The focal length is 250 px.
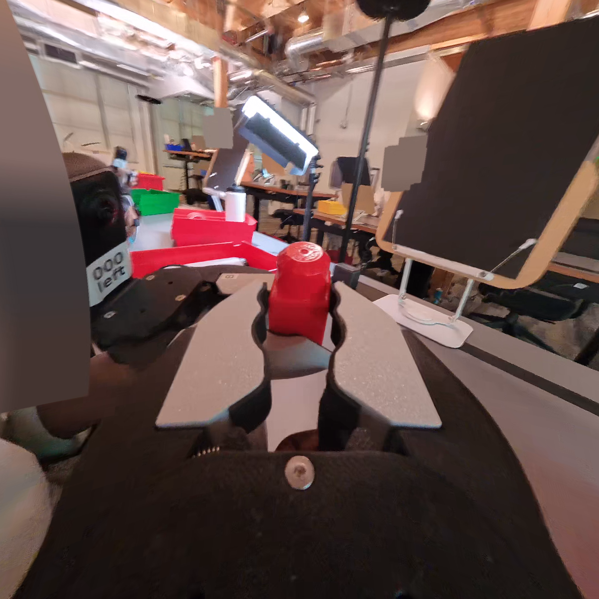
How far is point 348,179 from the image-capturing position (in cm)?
209.3

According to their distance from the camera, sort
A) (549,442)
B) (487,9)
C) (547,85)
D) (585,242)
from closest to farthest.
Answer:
(549,442) < (547,85) < (585,242) < (487,9)

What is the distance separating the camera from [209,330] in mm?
91

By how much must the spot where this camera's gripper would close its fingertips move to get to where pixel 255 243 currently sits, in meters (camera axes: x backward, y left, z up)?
(-0.940, 0.188, 0.234)

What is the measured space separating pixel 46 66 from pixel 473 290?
8.338 meters

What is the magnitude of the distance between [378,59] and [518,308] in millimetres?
1722

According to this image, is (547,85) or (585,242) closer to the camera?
(547,85)

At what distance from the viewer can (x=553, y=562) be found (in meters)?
0.043

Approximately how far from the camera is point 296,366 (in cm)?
13.2

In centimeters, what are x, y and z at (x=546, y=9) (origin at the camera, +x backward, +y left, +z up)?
(-180.9, -177.6, 209.0)

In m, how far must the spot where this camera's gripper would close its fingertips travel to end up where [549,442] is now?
0.456

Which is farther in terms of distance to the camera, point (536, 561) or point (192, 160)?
point (192, 160)

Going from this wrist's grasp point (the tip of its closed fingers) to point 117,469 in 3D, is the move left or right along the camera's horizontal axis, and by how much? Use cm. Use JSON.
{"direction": "left", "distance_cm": 3.8}

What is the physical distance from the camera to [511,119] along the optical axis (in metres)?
0.482

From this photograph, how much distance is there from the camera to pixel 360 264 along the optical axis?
2.954m

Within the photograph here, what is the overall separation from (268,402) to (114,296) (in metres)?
0.153

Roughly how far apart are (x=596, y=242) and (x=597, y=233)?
5.6 centimetres

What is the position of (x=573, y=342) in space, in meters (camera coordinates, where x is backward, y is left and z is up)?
(-2.225, -2.426, -0.383)

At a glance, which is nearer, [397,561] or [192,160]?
[397,561]

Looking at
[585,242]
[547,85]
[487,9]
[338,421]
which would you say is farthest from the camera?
[487,9]

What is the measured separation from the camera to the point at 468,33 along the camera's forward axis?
3.570 meters

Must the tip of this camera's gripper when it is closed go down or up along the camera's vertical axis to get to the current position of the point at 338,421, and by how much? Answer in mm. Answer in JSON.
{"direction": "down", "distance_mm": 45}

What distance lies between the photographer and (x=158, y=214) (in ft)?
4.488

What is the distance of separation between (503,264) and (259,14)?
17.654 feet

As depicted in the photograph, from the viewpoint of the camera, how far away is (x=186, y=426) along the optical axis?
2.44 inches

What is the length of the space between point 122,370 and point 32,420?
15.3 centimetres

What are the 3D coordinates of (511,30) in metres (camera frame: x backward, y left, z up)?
(-3.301, -2.784, 3.538)
